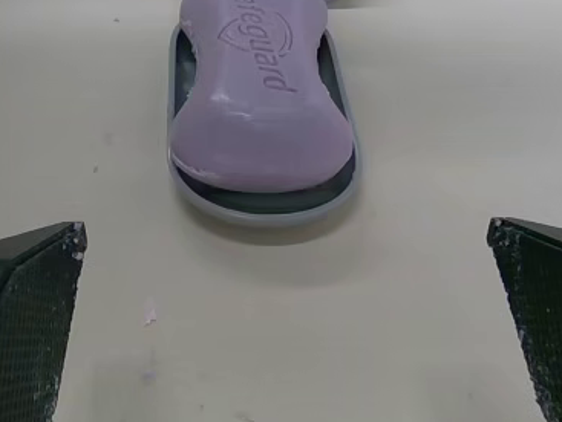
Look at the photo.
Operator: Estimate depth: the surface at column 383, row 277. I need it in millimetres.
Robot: That's 150 millimetres.
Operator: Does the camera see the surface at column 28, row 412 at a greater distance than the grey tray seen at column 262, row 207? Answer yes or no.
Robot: No.
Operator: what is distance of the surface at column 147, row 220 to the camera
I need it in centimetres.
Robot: It's roughly 15.8 centimetres from the lens.
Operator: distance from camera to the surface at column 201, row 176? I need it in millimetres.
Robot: Roughly 158 millimetres.
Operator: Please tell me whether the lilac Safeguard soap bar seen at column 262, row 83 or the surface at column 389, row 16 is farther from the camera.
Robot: The surface at column 389, row 16 is the farther one.
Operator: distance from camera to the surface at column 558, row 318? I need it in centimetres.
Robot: Maybe 8.6 centimetres.
